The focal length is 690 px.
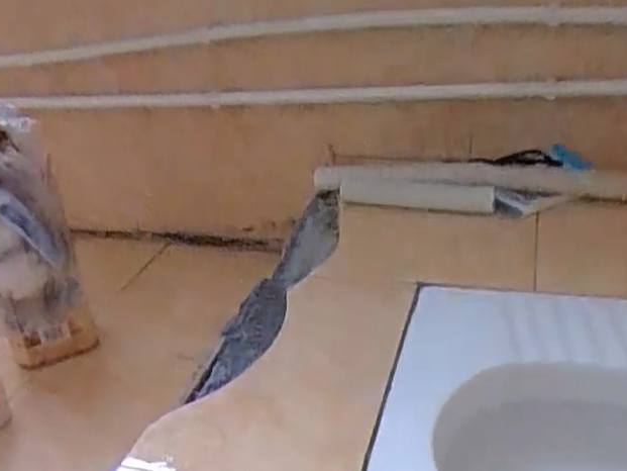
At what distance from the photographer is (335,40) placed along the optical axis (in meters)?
0.881

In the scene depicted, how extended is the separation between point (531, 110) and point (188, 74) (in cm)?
50.8

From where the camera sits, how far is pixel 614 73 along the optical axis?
857 mm

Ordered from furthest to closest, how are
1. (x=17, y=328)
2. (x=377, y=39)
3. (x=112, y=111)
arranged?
1. (x=112, y=111)
2. (x=17, y=328)
3. (x=377, y=39)

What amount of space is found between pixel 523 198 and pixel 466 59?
188 mm

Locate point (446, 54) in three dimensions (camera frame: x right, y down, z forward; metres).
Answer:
(0.166, -0.226, 0.858)

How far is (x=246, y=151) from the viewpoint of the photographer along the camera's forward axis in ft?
3.736

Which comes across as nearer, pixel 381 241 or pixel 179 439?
pixel 179 439

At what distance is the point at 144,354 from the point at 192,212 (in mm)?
304

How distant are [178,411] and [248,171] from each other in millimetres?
650

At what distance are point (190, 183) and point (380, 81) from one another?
437 millimetres

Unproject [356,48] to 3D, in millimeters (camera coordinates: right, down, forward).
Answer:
(56, -244, 893)

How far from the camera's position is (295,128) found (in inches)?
42.55

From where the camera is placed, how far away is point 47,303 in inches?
36.19

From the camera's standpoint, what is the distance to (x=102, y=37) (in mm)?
997

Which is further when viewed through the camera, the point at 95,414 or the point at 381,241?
the point at 95,414

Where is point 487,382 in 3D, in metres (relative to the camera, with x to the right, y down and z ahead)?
(0.157, 0.133, 0.622)

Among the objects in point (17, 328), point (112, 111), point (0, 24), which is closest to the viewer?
point (17, 328)

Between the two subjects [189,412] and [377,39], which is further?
[377,39]

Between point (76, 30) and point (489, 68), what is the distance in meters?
0.602

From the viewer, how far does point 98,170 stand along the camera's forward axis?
4.159ft

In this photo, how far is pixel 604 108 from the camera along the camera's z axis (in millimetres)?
908

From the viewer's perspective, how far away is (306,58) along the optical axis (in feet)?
3.051
